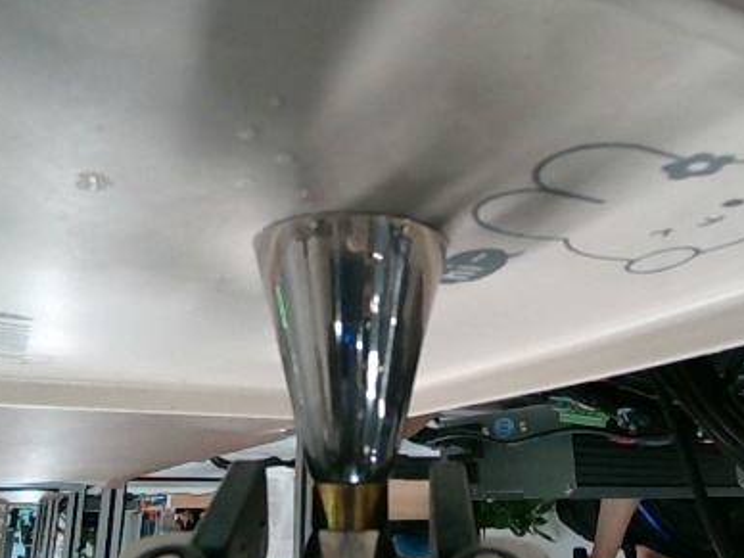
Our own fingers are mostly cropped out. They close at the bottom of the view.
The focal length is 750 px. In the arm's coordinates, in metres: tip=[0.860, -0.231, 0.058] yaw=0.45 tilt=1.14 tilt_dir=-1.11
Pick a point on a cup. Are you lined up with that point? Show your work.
Cup: pixel (346, 340)
Spot straight below the gripper: (342, 283)
Offset right in the picture ≈ 0.003 m
Offset up in the picture ≈ 0.040 m (measured in the arm's xy plane; from this camera angle, the point appears below the landing spot)
Picture right, in the arm's axes = (cos(yaw), sin(yaw)) = (cos(0.45), sin(0.45)) = (0.900, 0.435)
Picture up, in the arm's axes = (-sin(yaw), cos(yaw)) = (-0.435, 0.900)
Move = offset right × picture right + offset up × picture up = 0.003 × (0.900, 0.435) + 0.040 × (-0.435, 0.900) = (-0.015, 0.037) m
Target = tip + move = (0.860, -0.231) + (-0.015, 0.037) = (0.845, -0.194) m
Distance to move = √((-0.015)² + 0.037²) = 0.040 m
Lined up (within 0.02 m)? 0.040 ≥ 0.02, so no
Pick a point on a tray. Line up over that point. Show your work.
Tray: pixel (60, 71)
Spot straight below the gripper: (342, 283)
Offset right in the picture ≈ -0.029 m
Offset up in the picture ≈ 0.096 m
Picture right, in the arm's axes = (cos(yaw), sin(yaw)) = (cos(0.45), sin(0.45)) = (0.900, 0.435)
Picture up, in the arm's axes = (-sin(yaw), cos(yaw)) = (-0.435, 0.900)
Move = offset right × picture right + offset up × picture up = -0.029 × (0.900, 0.435) + 0.096 × (-0.435, 0.900) = (-0.068, 0.074) m
Target = tip + move = (0.860, -0.231) + (-0.068, 0.074) = (0.792, -0.157) m
Distance to move = √((-0.068)² + 0.074²) = 0.100 m
Lined up to begin with (within 0.02 m)? 0.100 ≥ 0.02, so no
